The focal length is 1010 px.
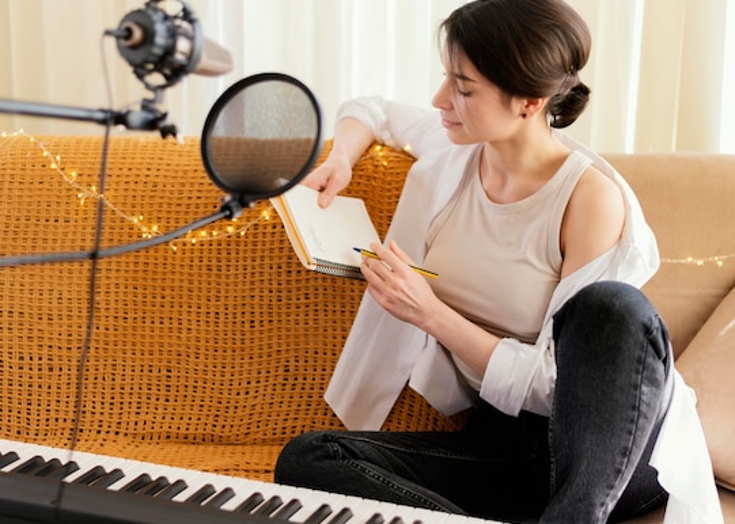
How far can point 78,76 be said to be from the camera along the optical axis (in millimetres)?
2645

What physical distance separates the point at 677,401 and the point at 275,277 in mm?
713

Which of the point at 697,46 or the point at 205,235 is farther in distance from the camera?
the point at 697,46

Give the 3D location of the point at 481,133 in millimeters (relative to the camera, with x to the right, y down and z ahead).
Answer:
(179, -201, 1588)

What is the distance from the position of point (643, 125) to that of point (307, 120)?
1.43m

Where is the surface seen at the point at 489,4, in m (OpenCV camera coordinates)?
(0.19, -0.40, 1.56)

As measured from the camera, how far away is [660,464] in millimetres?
1392

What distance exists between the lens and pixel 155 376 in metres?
1.77

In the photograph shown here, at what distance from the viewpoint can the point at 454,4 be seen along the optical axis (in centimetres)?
231

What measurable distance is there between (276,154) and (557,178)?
753 mm

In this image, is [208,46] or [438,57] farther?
[438,57]

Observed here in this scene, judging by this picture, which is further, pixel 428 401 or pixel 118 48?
pixel 428 401

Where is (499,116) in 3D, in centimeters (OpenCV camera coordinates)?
(21, -23, 158)

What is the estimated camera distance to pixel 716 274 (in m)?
1.71

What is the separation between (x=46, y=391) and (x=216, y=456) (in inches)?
13.3

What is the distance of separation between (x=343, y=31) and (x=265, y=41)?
0.20 metres

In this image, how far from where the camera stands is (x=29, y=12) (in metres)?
2.65

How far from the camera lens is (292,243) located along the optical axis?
160 cm

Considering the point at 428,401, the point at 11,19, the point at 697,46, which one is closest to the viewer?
the point at 428,401

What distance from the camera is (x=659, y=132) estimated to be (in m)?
2.22

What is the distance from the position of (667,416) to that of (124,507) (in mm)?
766

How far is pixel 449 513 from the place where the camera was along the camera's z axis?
126cm

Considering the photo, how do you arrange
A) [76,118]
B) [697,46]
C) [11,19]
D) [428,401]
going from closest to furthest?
[76,118], [428,401], [697,46], [11,19]
